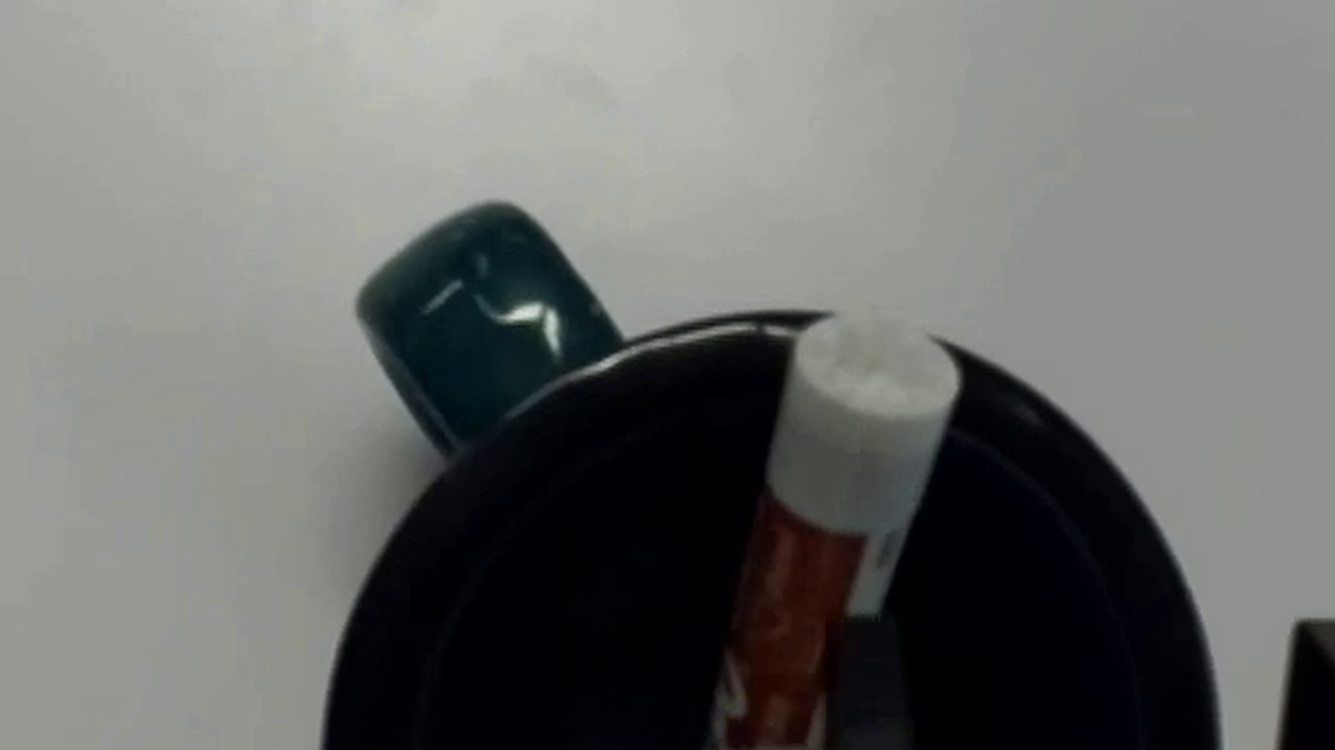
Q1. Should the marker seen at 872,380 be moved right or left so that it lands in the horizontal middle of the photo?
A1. left

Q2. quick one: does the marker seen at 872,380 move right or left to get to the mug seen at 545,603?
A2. left

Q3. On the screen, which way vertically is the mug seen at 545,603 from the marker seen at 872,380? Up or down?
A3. down

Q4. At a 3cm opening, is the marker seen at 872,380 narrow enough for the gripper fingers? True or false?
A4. true

